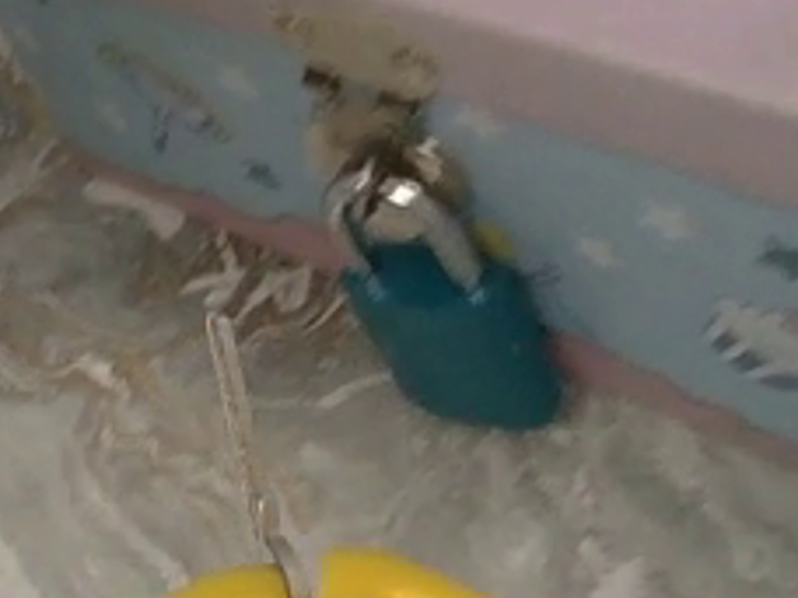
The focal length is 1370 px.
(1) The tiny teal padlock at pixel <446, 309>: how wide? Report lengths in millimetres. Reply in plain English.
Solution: The tiny teal padlock at pixel <446, 309> is approximately 21 mm in width.
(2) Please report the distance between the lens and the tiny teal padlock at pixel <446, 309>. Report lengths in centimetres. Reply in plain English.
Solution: Looking through the camera, the tiny teal padlock at pixel <446, 309> is about 16.9 cm away.
